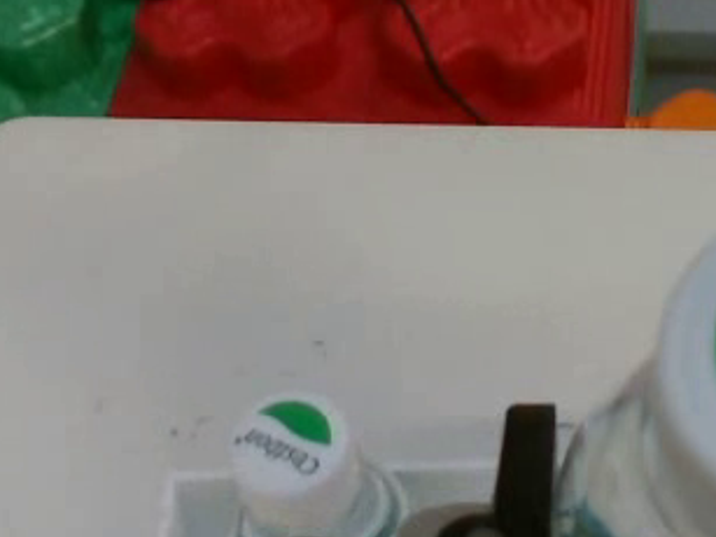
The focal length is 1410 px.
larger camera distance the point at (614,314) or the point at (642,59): The point at (642,59)
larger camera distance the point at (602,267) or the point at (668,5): The point at (668,5)
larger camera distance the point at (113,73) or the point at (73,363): The point at (113,73)
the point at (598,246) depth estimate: 63 cm
